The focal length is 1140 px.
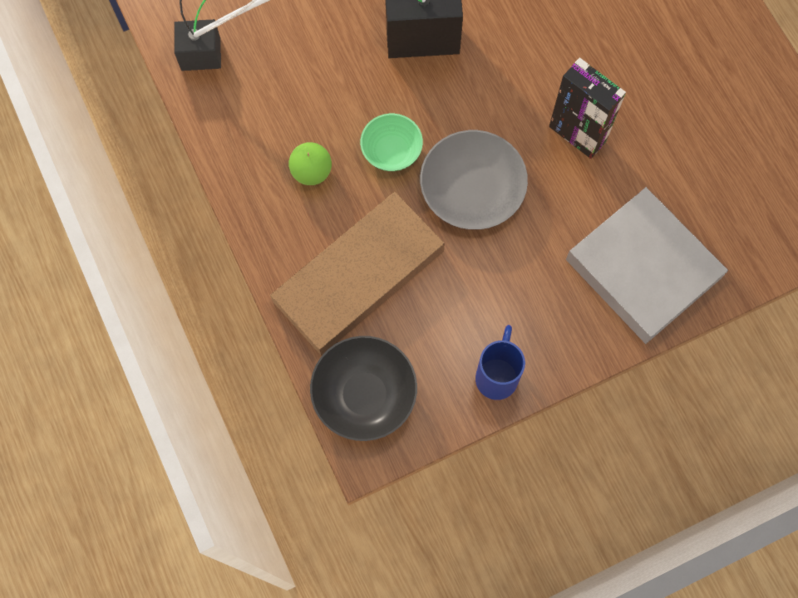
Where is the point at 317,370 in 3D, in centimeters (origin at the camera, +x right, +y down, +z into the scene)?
(-12.2, 10.8, 171.1)

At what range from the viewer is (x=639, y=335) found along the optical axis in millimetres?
1758

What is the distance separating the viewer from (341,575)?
245.7 centimetres

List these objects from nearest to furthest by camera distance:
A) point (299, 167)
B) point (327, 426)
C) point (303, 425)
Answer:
point (327, 426) → point (299, 167) → point (303, 425)

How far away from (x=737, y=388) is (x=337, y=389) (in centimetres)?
119.9

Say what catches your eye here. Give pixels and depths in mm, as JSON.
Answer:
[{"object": "box", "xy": [357, 272], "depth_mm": 1757}, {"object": "mug", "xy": [499, 368], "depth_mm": 1747}]

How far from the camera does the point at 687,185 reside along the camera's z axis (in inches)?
72.34

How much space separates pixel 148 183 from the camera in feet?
8.939

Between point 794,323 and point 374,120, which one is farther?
point 794,323

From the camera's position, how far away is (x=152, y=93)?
110.00 inches

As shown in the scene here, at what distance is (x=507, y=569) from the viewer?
8.067 ft

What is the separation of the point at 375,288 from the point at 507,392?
0.846ft

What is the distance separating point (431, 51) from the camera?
1.893 metres

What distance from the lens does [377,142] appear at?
185.8 cm

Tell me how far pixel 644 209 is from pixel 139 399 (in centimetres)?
83.1

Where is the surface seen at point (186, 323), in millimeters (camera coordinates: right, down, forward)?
(-491, 57, 2623)

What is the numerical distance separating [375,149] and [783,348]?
4.050 feet

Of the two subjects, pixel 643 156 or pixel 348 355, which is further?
pixel 643 156
